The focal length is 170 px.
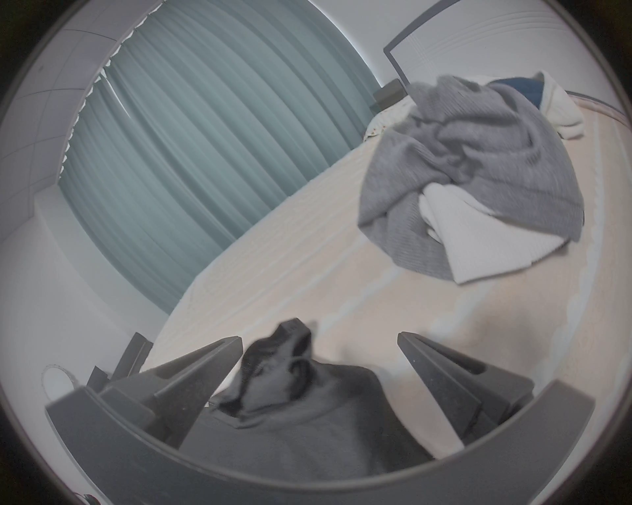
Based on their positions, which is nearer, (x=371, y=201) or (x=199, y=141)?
(x=371, y=201)

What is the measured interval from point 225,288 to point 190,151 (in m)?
1.22

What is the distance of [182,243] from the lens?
1.34 metres

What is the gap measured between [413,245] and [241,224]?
4.602 ft

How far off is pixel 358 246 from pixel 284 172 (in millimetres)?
1153

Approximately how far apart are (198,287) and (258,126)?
44.03 inches

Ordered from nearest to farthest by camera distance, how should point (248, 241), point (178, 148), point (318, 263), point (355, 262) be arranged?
point (355, 262) → point (318, 263) → point (248, 241) → point (178, 148)

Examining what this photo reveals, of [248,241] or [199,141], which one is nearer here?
[248,241]

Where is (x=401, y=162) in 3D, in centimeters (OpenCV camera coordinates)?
(8.8, -9.2, 15.1)

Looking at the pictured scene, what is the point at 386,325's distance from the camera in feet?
0.44

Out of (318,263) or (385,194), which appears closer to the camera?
(385,194)

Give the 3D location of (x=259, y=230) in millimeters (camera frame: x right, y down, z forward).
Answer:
(-259, -102, 770)

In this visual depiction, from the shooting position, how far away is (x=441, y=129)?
11.8 cm

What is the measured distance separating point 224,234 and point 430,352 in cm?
155.4

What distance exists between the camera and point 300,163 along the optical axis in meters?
1.17

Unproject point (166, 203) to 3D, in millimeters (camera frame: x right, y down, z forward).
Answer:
(-1283, -423, 1140)

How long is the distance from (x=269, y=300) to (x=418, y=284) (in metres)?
0.23

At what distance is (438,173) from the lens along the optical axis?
13.5 centimetres

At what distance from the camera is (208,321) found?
0.38m

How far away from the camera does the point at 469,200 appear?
0.333ft

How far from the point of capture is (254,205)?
1.28 meters

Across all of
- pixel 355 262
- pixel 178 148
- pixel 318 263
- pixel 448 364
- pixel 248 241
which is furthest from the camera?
pixel 178 148

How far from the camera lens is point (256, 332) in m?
0.23
